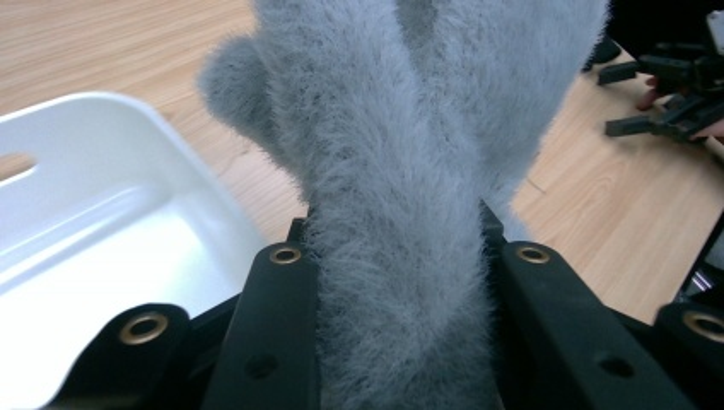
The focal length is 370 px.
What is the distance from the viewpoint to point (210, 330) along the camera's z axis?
0.222ft

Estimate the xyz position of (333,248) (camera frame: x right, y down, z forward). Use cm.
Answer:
(-0.6, 0.9, 7.9)

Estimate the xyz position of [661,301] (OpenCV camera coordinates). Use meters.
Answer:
(0.290, 0.093, 0.355)

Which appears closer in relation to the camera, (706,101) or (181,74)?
(181,74)

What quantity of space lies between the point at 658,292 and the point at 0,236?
531 mm

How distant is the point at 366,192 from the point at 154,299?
228mm

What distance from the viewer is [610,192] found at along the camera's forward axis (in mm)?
398

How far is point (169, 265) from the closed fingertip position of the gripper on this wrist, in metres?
0.209

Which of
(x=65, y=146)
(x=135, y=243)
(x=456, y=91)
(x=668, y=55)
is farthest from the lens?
(x=668, y=55)

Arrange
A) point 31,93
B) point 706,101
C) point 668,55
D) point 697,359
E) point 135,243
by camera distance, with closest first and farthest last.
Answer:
point 697,359, point 135,243, point 31,93, point 706,101, point 668,55

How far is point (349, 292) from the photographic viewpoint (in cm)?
7.6

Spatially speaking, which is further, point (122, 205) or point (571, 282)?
point (122, 205)

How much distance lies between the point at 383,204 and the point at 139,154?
0.224m

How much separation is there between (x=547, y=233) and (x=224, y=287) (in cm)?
29.1

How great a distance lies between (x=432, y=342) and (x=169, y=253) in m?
0.240

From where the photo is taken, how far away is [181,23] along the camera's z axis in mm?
347

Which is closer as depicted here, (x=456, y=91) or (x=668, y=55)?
(x=456, y=91)

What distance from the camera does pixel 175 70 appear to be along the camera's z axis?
324mm

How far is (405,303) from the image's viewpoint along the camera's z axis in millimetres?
75

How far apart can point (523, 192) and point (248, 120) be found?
0.329 m

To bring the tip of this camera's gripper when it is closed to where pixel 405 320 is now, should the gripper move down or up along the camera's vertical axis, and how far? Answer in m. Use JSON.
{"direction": "down", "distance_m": 0.021}

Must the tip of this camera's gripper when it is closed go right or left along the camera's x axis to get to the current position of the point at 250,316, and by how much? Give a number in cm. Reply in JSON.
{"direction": "left", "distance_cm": 2.8}

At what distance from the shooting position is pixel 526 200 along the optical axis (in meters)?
0.364

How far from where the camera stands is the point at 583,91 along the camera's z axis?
0.458 metres

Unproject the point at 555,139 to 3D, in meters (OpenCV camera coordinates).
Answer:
(0.215, -0.074, 0.410)

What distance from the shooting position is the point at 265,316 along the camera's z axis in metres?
0.060

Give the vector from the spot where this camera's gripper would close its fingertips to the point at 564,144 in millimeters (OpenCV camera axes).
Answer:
(215, -70, 299)
